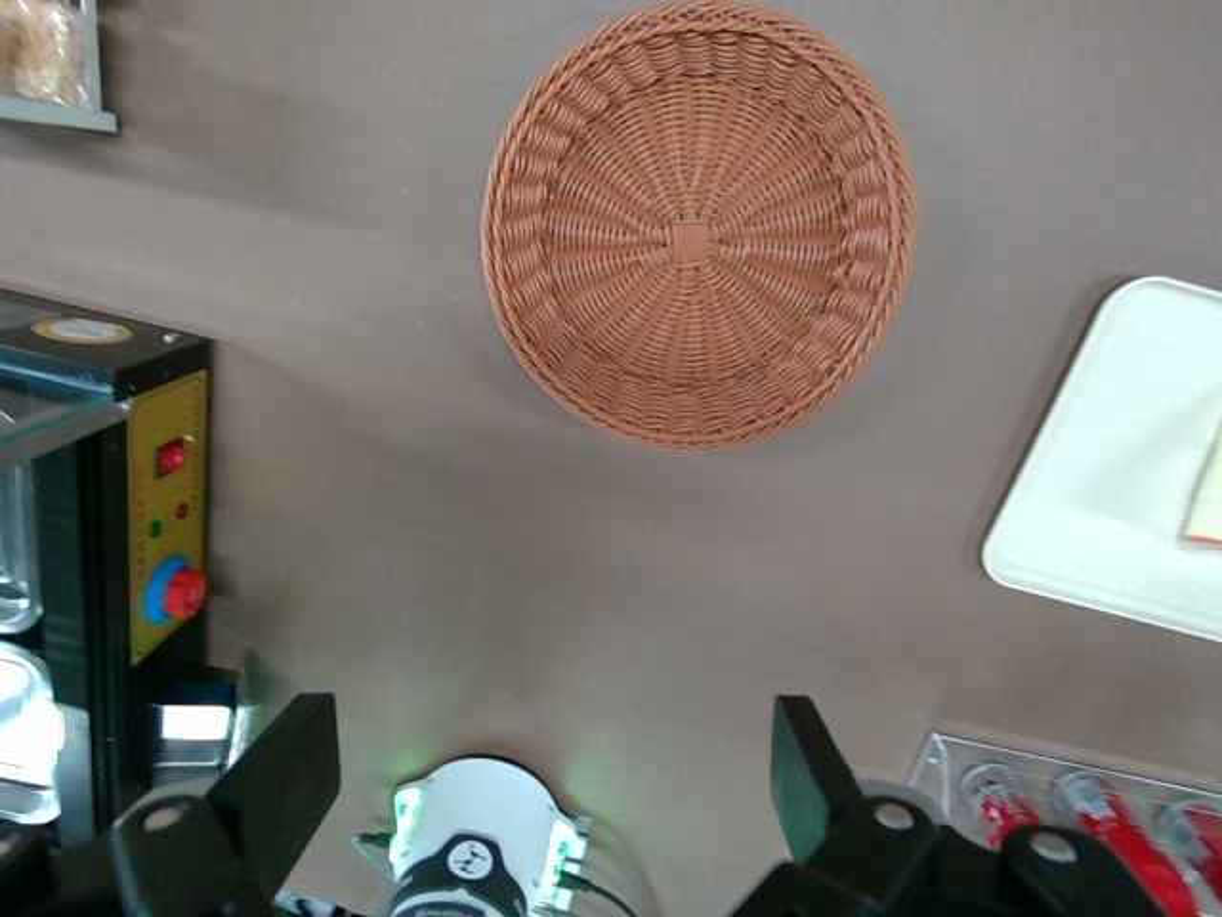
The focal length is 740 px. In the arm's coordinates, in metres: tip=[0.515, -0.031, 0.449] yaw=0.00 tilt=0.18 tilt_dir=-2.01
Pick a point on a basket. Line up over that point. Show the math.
Basket: pixel (697, 218)
Going straight down, the gripper lands at: (641, 352)
Offset right in the picture ≈ 0.041 m
Offset up in the picture ≈ 0.099 m
Picture right, in the arm's axes = (cos(yaw), sin(yaw)) = (cos(0.00), sin(0.00)) = (1.000, 0.000)
Picture up, in the arm's axes = (-sin(yaw), cos(yaw)) = (0.000, 1.000)
Move = offset right × picture right + offset up × picture up = 0.041 × (1.000, 0.000) + 0.099 × (0.000, 1.000) = (0.041, 0.099) m
Target = tip + move = (0.515, -0.031) + (0.041, 0.099) = (0.556, 0.068) m
Distance to move = √(0.041² + 0.099²) = 0.107 m
Lined up before the move (within 0.02 m)? 0.107 ≥ 0.02, so no
